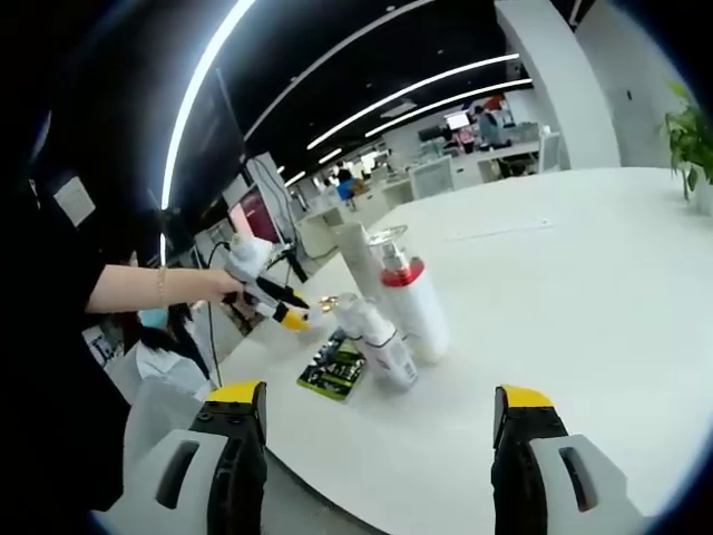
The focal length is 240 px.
**Does point (418, 98) fall at a range of less than 300 cm from the camera? Answer in JSON.**
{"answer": false}

**Is point (514, 265) or point (363, 195) the nearer one? Answer in JSON.**
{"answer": "point (514, 265)"}

**Looking at this photo, is point (498, 441) farther from the camera than point (471, 112)? Answer in JSON.**
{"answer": false}

**Depth-wise, which is further back, point (257, 208) or point (214, 273)? Answer in JSON.**
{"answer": "point (257, 208)"}

**Checking: how far is point (363, 195) from point (418, 98)? In cm, please. Answer in JSON.**
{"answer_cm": 367.8}

**What's the length of the vector from point (214, 273) to point (471, 112)? In cm, please. Answer in JSON.**
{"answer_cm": 564.4}

